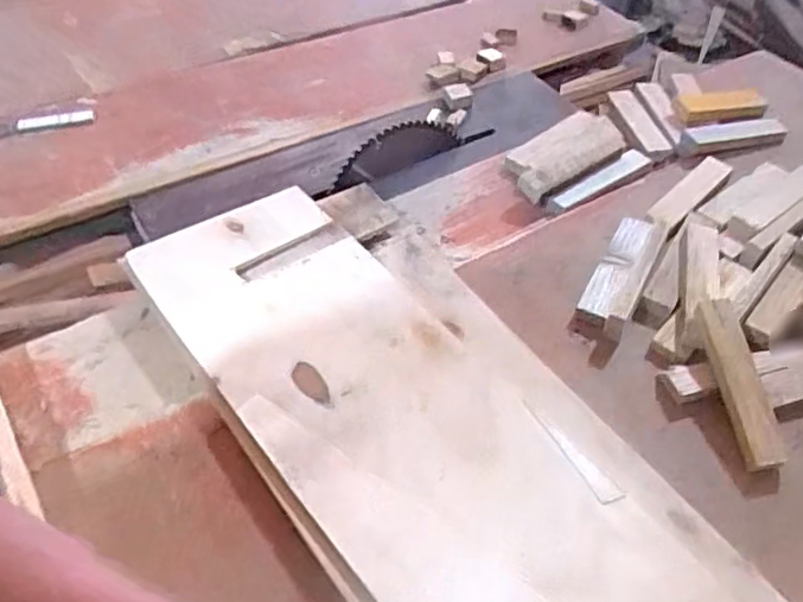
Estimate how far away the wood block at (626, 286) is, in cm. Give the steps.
Edges: (644, 220), (594, 329)
True size ≈ 12.6 cm
Apparent size = sqrt((644 - 594)^2 + (329 - 220)^2) = 120 px
Focal length ≈ 670 px
Depth = focal length * true size / apparent size = 670 * 12.6 / 120 = 70.3 cm
